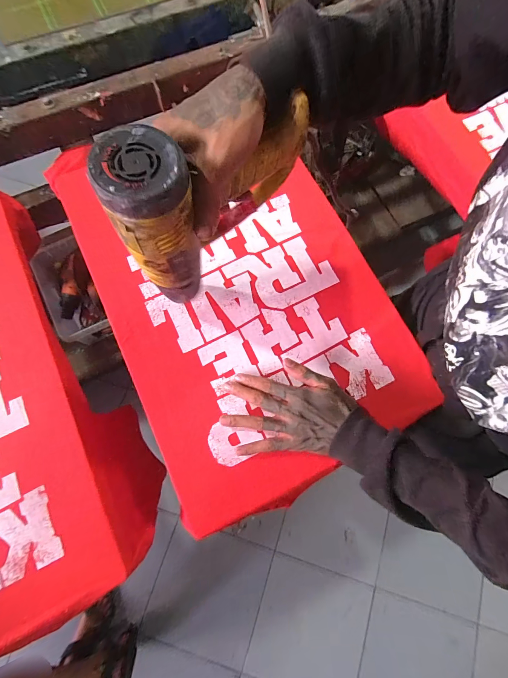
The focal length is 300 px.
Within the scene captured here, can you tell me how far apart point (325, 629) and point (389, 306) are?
4.224 feet

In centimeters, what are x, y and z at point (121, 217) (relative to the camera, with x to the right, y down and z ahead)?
(-10.0, -9.1, 22.7)

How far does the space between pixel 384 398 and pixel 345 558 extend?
1.061 meters

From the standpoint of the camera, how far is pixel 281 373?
0.437 metres

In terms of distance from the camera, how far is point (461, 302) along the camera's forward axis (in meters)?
0.305

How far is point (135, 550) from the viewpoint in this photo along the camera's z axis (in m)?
0.383

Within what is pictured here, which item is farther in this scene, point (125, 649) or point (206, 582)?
point (206, 582)

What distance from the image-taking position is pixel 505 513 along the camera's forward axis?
292 millimetres

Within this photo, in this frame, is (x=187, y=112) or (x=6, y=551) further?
(x=6, y=551)

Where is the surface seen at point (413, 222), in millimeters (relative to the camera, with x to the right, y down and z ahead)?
(646, -471, 1216)

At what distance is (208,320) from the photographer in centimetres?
45.5

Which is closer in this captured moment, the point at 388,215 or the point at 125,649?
the point at 125,649

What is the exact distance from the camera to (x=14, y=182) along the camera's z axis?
55.1 centimetres

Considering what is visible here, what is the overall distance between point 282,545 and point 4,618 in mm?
1048

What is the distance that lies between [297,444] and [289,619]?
116.9 centimetres

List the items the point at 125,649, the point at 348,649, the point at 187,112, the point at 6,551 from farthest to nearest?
the point at 348,649 > the point at 125,649 > the point at 6,551 > the point at 187,112

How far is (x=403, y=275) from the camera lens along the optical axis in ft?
4.396

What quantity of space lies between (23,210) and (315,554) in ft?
4.574

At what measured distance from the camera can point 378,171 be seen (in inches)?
50.49

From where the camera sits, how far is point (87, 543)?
1.225 feet

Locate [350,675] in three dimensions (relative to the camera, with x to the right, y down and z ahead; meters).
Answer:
(0.336, 1.171, 1.048)

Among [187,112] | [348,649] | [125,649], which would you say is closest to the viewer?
[187,112]

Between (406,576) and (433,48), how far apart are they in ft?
4.935
